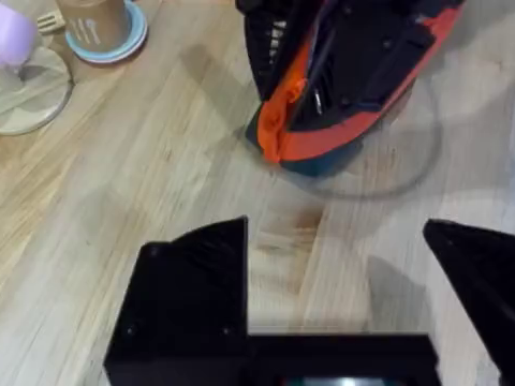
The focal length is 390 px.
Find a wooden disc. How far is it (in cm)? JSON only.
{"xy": [10, 110], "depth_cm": 37.0}
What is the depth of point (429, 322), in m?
0.294
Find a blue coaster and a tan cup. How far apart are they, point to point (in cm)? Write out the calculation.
Blue coaster: pixel (109, 57), depth ≈ 37.9 cm
Tan cup: pixel (98, 23), depth ≈ 35.2 cm
Difference in the image plane ≈ 2.1 cm
Depth difference = 37.9 - 35.2 = 2.7 cm
Distance = √(difference in the image plane² + depth difference²) = √(2.1² + 2.7²) = 3.4 cm
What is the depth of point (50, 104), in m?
0.371
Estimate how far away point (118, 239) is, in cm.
32.8
